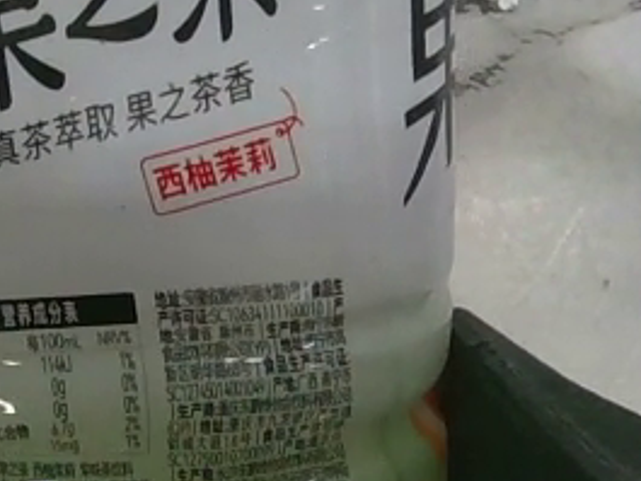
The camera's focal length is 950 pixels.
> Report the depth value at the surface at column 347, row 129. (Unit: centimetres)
I'd say 11.2 cm.
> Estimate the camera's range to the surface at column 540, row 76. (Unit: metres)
It's roughly 0.183 m from the lens.
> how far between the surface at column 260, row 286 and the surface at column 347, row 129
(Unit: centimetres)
roughly 2.2 cm
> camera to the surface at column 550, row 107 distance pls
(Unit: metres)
The surface at column 550, row 107 sits about 0.186 m away.
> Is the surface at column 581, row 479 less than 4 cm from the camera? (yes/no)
no
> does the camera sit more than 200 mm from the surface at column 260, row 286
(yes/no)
no
